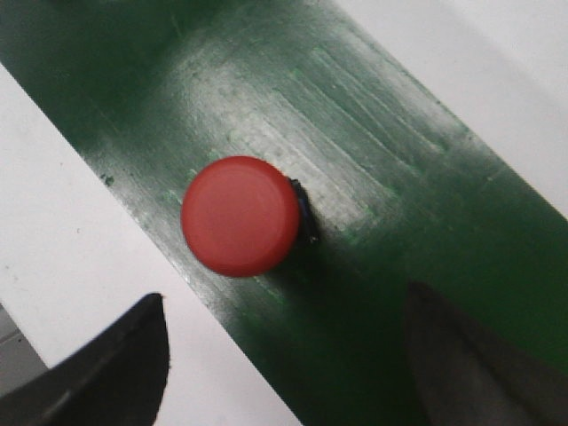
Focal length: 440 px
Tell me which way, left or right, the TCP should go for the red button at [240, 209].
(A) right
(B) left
B
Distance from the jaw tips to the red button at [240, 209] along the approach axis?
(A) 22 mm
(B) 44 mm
A
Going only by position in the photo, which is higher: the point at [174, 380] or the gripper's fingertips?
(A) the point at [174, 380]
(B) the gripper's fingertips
B
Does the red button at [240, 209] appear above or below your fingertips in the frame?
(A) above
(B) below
A
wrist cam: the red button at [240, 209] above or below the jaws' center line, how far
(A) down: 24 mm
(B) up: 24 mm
B
